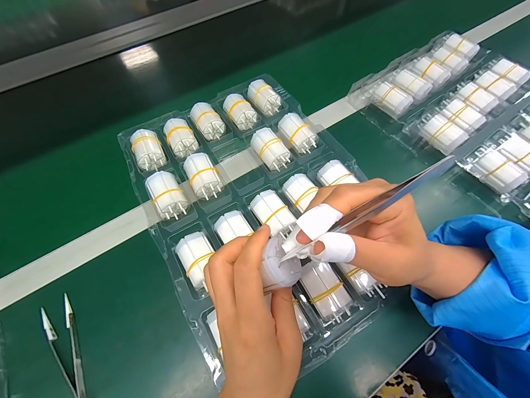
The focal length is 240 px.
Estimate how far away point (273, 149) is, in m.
0.337
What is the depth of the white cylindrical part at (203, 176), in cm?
33.6
